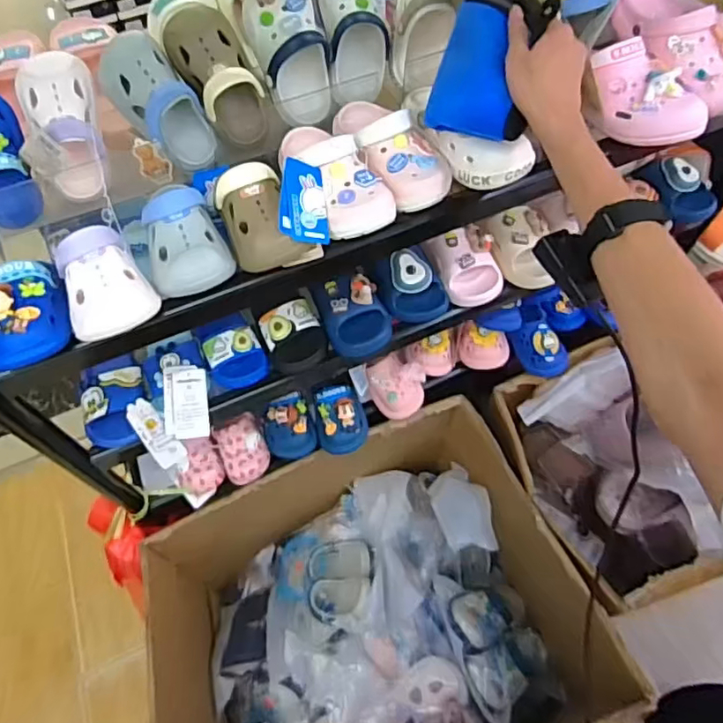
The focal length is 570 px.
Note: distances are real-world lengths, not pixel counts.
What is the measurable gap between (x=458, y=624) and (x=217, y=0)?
1.184 m

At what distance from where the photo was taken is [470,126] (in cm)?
56.7

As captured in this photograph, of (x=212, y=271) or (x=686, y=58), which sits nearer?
(x=212, y=271)

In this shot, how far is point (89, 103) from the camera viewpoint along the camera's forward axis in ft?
1.951

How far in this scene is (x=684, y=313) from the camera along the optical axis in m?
0.423

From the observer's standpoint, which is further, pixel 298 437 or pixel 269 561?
pixel 269 561

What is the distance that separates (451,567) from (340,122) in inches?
38.95

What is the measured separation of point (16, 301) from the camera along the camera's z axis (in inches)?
20.25

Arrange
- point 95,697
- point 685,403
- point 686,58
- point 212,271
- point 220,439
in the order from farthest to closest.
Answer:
1. point 95,697
2. point 220,439
3. point 686,58
4. point 212,271
5. point 685,403

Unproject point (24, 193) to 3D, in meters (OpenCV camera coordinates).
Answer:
(-0.407, -0.203, 0.621)

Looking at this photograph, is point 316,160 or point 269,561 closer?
point 316,160

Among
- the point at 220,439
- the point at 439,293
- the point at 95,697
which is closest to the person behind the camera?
the point at 439,293

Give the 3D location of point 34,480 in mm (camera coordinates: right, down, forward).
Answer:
(-978, 334, 1699)

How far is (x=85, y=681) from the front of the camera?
4.902ft

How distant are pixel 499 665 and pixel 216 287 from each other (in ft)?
3.087

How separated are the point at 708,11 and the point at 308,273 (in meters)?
0.608

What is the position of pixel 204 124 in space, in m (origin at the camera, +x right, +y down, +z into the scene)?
(-0.195, -0.295, 0.640)

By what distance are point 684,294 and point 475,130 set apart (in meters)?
0.261

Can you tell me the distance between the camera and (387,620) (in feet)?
3.647

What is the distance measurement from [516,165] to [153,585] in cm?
82.7

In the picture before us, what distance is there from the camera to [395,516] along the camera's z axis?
1224mm

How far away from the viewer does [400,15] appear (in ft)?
2.189

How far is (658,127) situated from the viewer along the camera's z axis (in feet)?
2.066
